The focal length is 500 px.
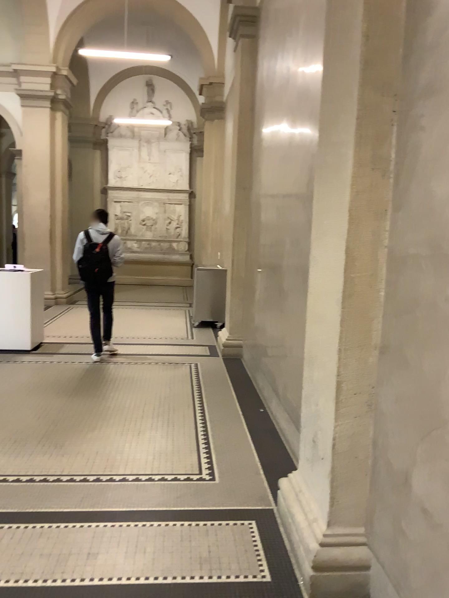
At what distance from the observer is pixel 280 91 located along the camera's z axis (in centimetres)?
401

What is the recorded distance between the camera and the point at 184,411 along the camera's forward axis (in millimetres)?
4332

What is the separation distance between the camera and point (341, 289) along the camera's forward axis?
82.4 inches

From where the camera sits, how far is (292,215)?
145 inches

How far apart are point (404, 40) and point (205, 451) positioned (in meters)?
2.78

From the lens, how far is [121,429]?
12.7 feet

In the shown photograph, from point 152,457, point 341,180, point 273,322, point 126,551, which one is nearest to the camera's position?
point 341,180

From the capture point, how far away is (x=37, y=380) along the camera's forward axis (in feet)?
16.0

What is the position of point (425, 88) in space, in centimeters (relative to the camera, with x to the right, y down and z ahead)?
(70, -73, 173)

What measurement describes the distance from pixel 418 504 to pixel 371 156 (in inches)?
51.9

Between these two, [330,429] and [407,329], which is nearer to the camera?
[407,329]

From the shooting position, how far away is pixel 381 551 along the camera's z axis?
6.64 ft

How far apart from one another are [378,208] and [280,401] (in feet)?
7.89

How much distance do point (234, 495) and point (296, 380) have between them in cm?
88

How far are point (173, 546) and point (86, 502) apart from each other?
0.64 meters

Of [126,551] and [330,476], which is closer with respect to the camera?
[330,476]

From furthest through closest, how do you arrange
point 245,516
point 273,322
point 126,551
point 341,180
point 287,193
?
point 273,322 > point 287,193 > point 245,516 > point 126,551 > point 341,180

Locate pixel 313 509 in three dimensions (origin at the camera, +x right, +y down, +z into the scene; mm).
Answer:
(409, 987, 2318)

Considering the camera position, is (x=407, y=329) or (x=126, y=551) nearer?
(x=407, y=329)

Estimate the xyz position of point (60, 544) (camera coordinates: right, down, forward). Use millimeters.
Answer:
(-801, 1203, 2424)

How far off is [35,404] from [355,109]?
3573 millimetres

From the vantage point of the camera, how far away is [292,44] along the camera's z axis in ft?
12.2

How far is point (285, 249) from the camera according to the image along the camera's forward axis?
3908mm
